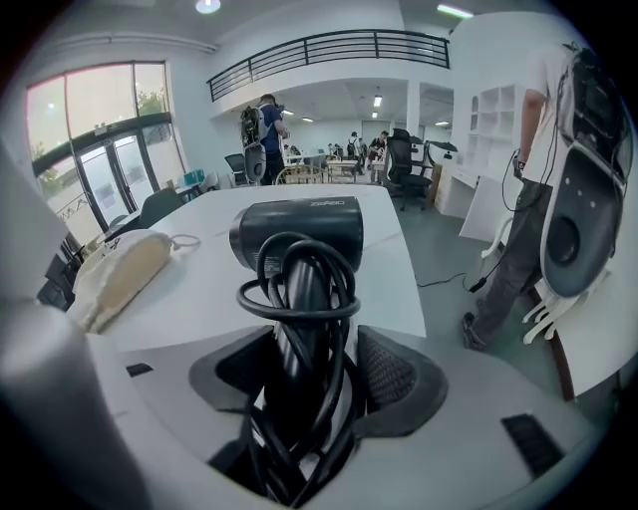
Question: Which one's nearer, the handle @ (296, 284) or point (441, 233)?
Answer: handle @ (296, 284)

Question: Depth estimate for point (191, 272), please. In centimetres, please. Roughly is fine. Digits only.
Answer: 17

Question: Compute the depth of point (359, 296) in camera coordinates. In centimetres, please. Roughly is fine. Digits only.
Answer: 13

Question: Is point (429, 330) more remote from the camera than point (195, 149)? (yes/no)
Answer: no

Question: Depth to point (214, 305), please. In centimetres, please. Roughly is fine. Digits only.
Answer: 13

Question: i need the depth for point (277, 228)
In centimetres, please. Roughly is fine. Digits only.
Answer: 11

